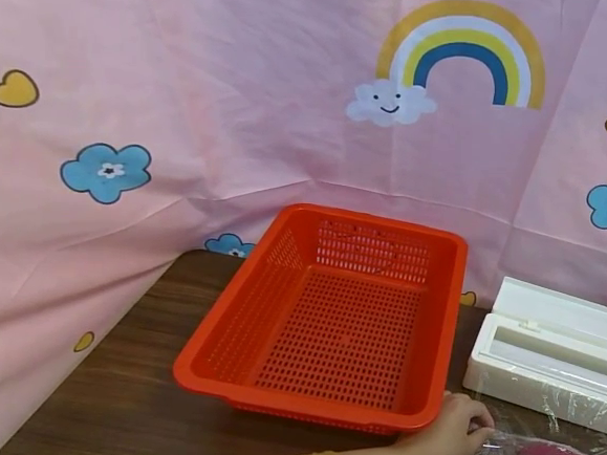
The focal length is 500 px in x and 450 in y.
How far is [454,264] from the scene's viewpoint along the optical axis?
653mm

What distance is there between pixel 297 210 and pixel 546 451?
486 mm

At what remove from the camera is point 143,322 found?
72.8 cm

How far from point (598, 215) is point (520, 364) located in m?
0.24

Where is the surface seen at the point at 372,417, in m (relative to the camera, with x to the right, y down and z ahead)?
(0.062, 0.204, 0.476)

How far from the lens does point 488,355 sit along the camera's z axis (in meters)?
0.56

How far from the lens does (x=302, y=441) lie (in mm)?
581

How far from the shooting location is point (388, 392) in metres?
0.60

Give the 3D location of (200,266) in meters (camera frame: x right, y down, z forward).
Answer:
(-0.146, 0.067, 0.824)

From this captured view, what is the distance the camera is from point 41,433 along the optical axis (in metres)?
0.61

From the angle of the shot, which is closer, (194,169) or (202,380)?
(202,380)

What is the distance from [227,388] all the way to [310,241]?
32.3cm

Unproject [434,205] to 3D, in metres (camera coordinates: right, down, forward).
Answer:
(0.176, -0.037, 0.693)

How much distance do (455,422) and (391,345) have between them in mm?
201

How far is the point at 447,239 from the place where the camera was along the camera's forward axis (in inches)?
27.84

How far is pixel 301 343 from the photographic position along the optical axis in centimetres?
68.0

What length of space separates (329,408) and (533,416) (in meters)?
0.25

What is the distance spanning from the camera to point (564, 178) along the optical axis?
1.862ft

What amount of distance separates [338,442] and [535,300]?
320 mm
